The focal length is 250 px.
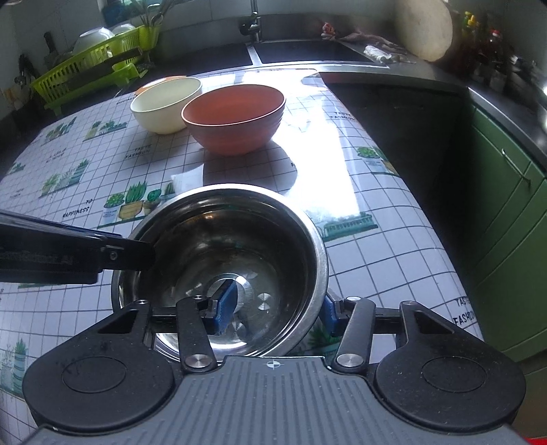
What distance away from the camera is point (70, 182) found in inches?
11.24

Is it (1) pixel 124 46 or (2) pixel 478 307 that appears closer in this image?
(1) pixel 124 46

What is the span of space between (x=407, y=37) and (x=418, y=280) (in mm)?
1055

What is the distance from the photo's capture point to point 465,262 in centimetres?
75.1

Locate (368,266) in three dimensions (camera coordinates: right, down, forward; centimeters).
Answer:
(6.9, 2.9, 17.9)

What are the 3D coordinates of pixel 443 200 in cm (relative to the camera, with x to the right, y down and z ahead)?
(64.4, -10.8, 82.5)

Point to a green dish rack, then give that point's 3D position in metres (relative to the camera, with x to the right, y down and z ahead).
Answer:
(121, 76), at (-0.483, -0.474, 0.590)

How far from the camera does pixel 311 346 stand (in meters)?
0.15

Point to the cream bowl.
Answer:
[166, 103]

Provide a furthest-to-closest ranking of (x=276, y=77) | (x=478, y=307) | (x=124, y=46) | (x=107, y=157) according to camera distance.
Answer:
(x=478, y=307), (x=124, y=46), (x=276, y=77), (x=107, y=157)

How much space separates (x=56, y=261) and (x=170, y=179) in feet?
0.67

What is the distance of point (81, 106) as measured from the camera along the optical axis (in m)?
0.57

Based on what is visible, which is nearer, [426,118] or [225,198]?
[225,198]

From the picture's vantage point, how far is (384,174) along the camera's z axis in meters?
0.24

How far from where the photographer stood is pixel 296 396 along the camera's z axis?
46 millimetres

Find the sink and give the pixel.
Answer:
[308,51]

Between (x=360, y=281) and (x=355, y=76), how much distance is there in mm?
560

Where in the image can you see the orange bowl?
(236, 118)

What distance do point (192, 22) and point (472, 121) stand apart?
1060 millimetres

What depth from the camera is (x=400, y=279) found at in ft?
0.55

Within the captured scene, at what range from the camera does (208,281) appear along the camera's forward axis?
0.16 m
